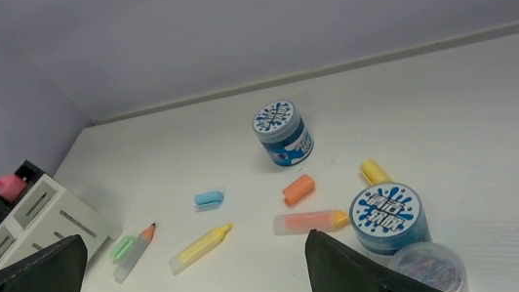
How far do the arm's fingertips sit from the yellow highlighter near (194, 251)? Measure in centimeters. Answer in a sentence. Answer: The gap between the jaw tips and the yellow highlighter near (194, 251) is about 38.7 centimeters.
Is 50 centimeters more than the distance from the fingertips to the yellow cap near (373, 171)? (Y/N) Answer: Y
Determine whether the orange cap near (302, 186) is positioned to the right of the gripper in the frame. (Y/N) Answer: Y
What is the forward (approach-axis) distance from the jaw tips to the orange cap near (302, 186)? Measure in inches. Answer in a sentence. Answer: Moving straight along its axis, the tool tip reaches the level of the orange cap near (302, 186) after 9.3 inches.
